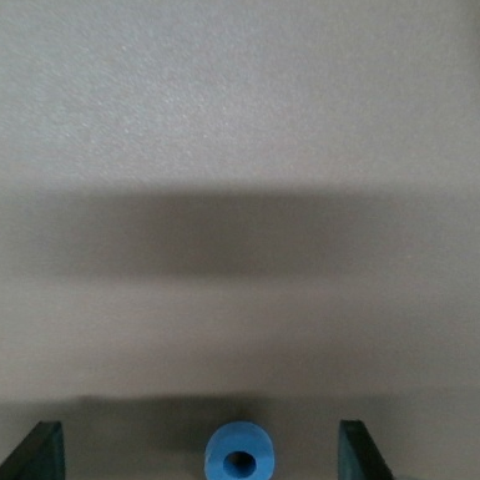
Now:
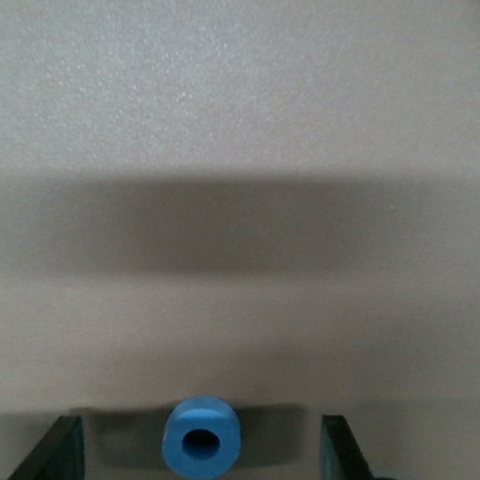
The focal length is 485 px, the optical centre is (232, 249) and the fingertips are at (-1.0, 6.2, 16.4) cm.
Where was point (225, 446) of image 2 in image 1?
[260, 466]
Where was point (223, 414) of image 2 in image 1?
[259, 437]
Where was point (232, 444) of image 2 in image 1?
[266, 464]
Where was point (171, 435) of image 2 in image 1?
[213, 457]
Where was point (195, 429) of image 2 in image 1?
[235, 451]
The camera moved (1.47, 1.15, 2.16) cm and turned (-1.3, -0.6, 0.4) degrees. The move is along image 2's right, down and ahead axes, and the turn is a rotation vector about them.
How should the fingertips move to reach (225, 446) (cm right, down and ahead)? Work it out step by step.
In image 1: (260, 466)
Lens distortion: small
Without the rotation = (260, 466) rotated by (1.3, 0.6, -0.4) degrees = (266, 453)
Shift in x = 266 - 225 = 41 px
Pixels from centre = 266 - 232 = 34 px
Depth = (focal length * move right - pixels from centre * move ahead) / shift = (485 * 1.47 - 34 * 2.16) / 41 = (712.95 - 73.44) / 41 = 639.51 / 41 = 15.6 cm
Right of the camera = (x - centre x) * depth / focal length = (225 - 232) * 15.6 / 485 = -0.2 cm
Down from the camera = (y - centre y) * depth / focal length = (446 - 249) * 15.6 / 485 = 6.3 cm
From the fingertips = (right, down, depth) - fingertips = (-0.2, 6.3, 15.6) - (-1.0, 6.2, 16.4) = (0.8, 0.1, -0.8) cm
Would the fingertips close on that exact spot? yes
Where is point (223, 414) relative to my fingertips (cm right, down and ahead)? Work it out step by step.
In image 1: (259, 437)
Lens distortion: small
Without the rotation = (259, 437) rotated by (1.3, 0.6, -0.4) degrees = (265, 424)
Shift in x = 265 - 223 = 42 px
Pixels from centre = 265 - 232 = 33 px
Depth = (focal length * move right - pixels from centre * move ahead) / shift = (485 * 1.47 - 33 * 2.16) / 42 = (712.95 - 71.28) / 42 = 641.67 / 42 = 15.3 cm
Right of the camera = (x - centre x) * depth / focal length = (223 - 232) * 15.3 / 485 = -0.3 cm
Down from the camera = (y - centre y) * depth / focal length = (414 - 249) * 15.3 / 485 = 5.2 cm
From the fingertips = (right, down, depth) - fingertips = (-0.3, 5.2, 15.3) - (-1.0, 6.2, 16.4) = (0.7, -1.0, -1.1) cm
Would the fingertips close on that exact spot? maybe
